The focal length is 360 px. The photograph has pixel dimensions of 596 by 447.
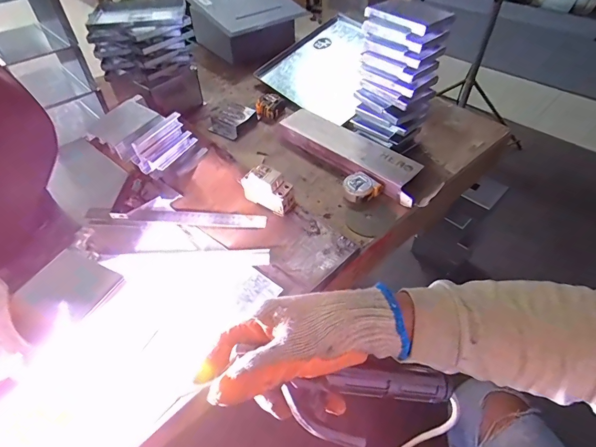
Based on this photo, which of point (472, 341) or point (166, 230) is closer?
point (472, 341)

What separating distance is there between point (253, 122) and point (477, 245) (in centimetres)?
88.6

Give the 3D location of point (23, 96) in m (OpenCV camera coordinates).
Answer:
(-0.366, -0.169, 0.479)

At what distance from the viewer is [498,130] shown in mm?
827

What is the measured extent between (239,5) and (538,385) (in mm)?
1153

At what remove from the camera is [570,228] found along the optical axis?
4.039 feet

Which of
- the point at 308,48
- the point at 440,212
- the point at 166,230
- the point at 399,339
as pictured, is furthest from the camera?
the point at 440,212

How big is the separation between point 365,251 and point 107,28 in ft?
2.285

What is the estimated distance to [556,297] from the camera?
1.034 feet

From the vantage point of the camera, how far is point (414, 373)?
32.8 cm

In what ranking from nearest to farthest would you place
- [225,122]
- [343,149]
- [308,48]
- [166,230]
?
[166,230] < [343,149] < [225,122] < [308,48]

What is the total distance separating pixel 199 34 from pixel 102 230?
0.785m

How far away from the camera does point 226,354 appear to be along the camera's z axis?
1.001ft

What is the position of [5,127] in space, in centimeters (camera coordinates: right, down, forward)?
(-37.8, -12.5, 46.4)

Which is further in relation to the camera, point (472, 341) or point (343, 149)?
point (343, 149)

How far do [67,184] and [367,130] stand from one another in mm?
670

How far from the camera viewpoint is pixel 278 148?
768 millimetres

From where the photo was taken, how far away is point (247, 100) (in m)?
0.925

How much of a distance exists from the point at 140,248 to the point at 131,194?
11.5cm

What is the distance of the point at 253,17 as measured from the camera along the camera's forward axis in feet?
3.423

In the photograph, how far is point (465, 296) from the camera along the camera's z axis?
0.314m

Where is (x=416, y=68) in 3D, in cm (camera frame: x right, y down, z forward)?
(20.2, -26.5, 61.1)

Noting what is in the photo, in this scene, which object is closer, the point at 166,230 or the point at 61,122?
the point at 166,230
